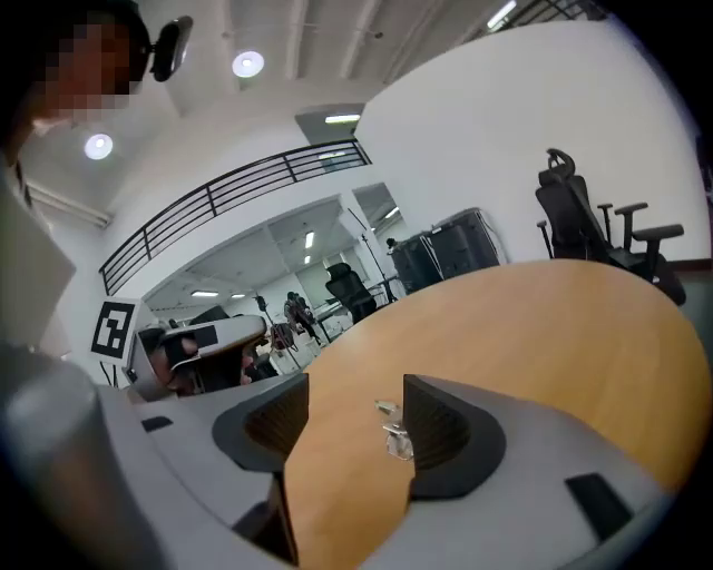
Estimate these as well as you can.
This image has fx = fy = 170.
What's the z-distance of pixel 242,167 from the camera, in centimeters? 235 centimeters
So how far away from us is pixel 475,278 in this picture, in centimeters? 63 centimeters
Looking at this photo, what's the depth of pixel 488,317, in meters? 0.37 meters
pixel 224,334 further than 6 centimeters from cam yes
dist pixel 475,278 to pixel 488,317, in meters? 0.33 meters
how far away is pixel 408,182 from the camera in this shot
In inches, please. 98 inches
